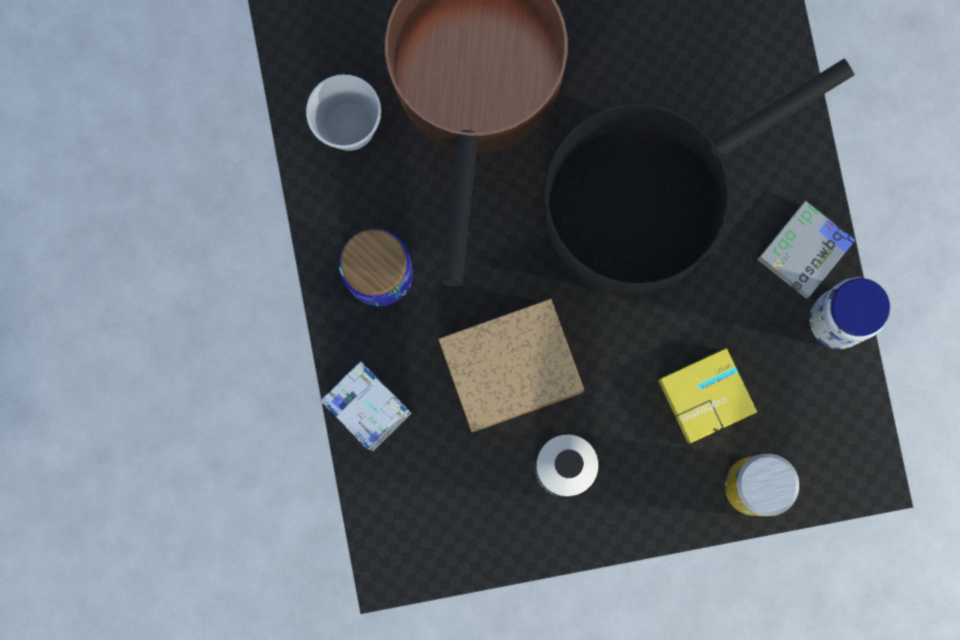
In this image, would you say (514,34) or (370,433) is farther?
(514,34)

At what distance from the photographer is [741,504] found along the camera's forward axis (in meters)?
2.019

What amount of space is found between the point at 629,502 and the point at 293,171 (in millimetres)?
539

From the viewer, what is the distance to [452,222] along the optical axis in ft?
6.617

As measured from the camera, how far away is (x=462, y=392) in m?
2.075

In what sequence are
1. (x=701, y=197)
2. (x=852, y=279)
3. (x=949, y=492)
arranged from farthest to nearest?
(x=949, y=492) > (x=701, y=197) > (x=852, y=279)

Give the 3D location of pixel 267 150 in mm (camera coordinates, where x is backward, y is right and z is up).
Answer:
(-3070, -347, 277)

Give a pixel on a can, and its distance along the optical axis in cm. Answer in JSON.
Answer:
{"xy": [762, 485], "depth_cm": 199.3}

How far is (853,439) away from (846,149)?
103.8 cm

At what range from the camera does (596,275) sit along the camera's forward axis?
6.645 feet

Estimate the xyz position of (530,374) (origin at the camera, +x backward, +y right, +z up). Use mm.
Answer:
(-2076, 56, -60)

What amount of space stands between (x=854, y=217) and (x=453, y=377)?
1179mm

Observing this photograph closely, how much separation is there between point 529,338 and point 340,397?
0.220 m

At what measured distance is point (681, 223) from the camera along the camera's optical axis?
2142 mm

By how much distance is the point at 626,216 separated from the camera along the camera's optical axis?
2.143 metres

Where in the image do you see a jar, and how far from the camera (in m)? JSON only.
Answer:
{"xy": [376, 267], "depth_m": 2.046}

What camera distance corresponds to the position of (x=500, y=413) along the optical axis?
2.072 meters

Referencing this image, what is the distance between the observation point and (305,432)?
302.3cm

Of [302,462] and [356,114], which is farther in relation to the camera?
[302,462]
